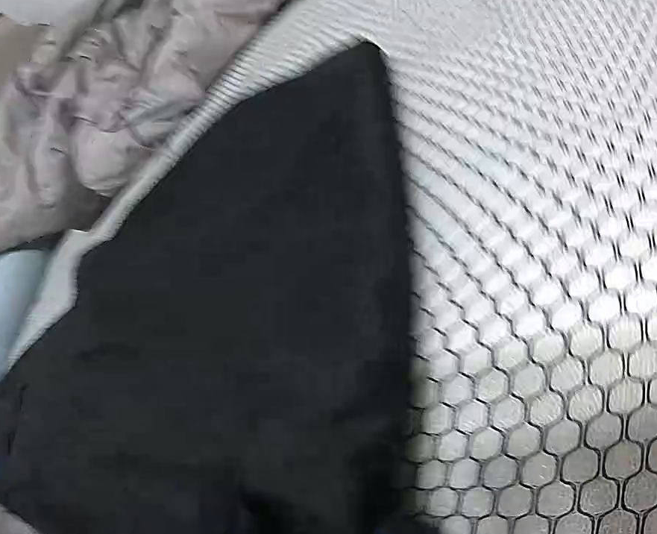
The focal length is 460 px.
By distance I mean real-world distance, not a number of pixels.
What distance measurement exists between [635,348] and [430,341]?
0.07 m

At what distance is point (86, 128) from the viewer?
1.875 feet

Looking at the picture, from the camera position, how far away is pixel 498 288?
0.461 feet

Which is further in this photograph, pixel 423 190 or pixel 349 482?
pixel 423 190

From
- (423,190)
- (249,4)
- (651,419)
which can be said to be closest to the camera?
(651,419)

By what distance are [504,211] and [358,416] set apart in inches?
3.51

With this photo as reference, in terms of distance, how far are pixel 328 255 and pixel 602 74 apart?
145 millimetres

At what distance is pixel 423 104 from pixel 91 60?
0.66 meters

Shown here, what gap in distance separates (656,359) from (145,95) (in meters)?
0.64

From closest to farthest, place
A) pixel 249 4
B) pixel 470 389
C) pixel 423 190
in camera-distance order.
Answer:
pixel 470 389 → pixel 423 190 → pixel 249 4

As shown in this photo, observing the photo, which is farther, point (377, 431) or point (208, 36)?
point (208, 36)

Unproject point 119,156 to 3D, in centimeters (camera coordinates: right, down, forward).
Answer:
(-27.9, -16.3, 57.7)

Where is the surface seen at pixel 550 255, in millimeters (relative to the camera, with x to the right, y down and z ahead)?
(70, -7, 135)

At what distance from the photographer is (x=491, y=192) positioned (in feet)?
0.54

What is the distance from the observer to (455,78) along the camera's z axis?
21.9 cm

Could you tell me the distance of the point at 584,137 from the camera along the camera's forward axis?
0.15 metres

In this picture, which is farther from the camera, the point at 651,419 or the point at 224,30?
the point at 224,30

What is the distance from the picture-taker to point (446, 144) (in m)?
0.19

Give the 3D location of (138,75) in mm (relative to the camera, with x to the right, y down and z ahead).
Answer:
(-256, -285, 576)

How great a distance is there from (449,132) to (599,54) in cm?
8.5

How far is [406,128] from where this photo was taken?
0.22 metres

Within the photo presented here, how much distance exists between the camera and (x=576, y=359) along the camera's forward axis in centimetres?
11.2

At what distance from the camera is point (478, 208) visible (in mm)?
164
